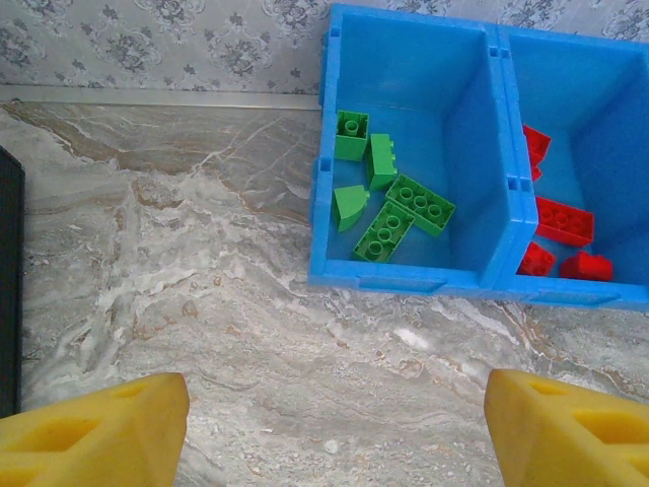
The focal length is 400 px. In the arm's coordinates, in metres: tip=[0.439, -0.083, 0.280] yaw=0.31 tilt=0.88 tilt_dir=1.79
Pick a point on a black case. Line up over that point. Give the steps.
Black case: at (12, 177)
Where the gripper would land: (301, 418)
Error right in the picture ≈ -0.265 m
Error up in the picture ≈ 0.193 m
Picture right, in the arm's axes = (cos(yaw), sin(yaw)) = (cos(0.31), sin(0.31)) = (0.952, 0.305)
Picture up, in the arm's axes = (-sin(yaw), cos(yaw)) = (-0.305, 0.952)
Move = error right · picture right + error up · picture up = -0.265 · (0.952, 0.305) + 0.193 · (-0.305, 0.952) = (-0.311, 0.103) m
New position = tip + move = (0.439, -0.083) + (-0.311, 0.103) = (0.128, 0.020) m
Distance to move = √((-0.311)² + 0.103²) = 0.328 m
Lined up already (within 0.02 m)? 0.328 ≥ 0.02, so no
